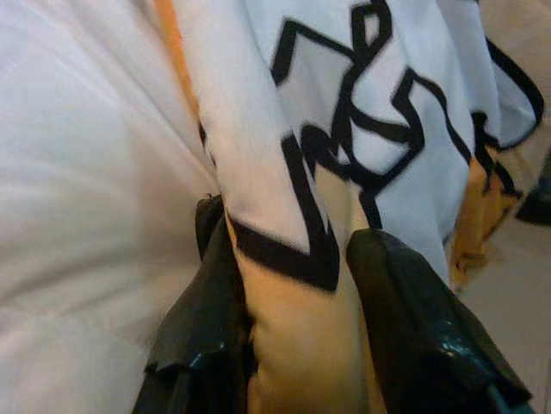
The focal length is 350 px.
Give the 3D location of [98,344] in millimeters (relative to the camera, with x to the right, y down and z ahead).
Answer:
(-39, 30, 76)

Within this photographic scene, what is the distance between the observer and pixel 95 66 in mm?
88

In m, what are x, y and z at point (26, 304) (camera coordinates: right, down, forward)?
(-0.052, 0.020, 0.072)

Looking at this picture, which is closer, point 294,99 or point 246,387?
point 246,387

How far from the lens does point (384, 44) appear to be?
5.03 inches

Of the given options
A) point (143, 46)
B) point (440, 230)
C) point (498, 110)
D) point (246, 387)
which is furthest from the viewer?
point (498, 110)

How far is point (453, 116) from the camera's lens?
15.3 cm

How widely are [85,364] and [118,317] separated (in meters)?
0.01

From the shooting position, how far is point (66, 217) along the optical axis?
0.08 metres

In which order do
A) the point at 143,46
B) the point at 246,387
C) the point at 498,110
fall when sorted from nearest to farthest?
the point at 246,387
the point at 143,46
the point at 498,110

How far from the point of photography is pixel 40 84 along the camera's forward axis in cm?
8.3

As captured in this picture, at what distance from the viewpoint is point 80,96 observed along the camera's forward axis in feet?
0.28

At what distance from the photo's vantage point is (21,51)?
0.08 meters

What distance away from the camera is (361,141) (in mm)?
117

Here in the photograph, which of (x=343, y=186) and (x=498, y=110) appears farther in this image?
(x=498, y=110)

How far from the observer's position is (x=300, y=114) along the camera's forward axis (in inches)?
3.86

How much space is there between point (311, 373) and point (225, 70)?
6.1 centimetres

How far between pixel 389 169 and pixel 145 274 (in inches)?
3.32

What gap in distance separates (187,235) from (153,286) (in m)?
0.02

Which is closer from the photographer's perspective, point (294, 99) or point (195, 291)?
point (195, 291)

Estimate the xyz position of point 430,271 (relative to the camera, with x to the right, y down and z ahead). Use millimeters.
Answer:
(32, 13, 73)

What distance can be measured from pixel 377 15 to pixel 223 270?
11.1 centimetres

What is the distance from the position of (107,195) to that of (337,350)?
0.06m
